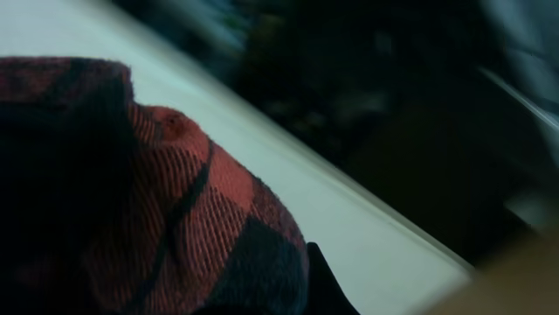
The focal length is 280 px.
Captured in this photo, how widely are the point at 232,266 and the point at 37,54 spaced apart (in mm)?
465

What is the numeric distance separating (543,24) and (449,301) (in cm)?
97.0

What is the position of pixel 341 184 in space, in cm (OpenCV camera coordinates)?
(13.5, 5.9, 64.1)

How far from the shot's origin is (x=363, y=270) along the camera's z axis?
85.6 centimetres

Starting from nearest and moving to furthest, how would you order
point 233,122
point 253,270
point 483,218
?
point 253,270
point 233,122
point 483,218

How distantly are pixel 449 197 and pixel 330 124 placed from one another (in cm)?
66.1

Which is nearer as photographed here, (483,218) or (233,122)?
(233,122)

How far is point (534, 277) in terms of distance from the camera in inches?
34.76

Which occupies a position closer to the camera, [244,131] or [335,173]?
[244,131]

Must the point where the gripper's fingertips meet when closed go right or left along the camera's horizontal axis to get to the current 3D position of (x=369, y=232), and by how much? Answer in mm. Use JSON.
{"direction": "right", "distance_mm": 237}

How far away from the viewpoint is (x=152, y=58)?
40.6 centimetres

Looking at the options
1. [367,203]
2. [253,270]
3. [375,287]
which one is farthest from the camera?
[375,287]

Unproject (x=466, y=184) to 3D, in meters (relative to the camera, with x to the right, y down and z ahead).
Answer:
(0.740, 0.104, 1.121)

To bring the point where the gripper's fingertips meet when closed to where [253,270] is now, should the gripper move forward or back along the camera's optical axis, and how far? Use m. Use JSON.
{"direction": "back", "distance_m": 0.034}

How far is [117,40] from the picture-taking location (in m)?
0.383

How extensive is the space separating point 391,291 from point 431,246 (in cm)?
22.8

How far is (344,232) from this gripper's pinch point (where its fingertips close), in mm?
680

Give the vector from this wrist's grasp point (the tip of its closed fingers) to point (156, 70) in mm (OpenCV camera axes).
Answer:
(-183, -163, 322)

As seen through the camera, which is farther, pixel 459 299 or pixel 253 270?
pixel 459 299

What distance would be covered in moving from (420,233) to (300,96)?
1.743ft

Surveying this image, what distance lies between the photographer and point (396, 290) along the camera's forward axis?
0.981 metres

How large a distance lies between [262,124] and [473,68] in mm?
801

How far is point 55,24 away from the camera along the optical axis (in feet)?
1.168

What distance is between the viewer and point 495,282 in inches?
37.19

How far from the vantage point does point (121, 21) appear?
0.375 m

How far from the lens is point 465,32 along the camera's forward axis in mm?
850

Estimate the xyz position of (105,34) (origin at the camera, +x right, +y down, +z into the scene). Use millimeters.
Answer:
(-235, -165, 375)
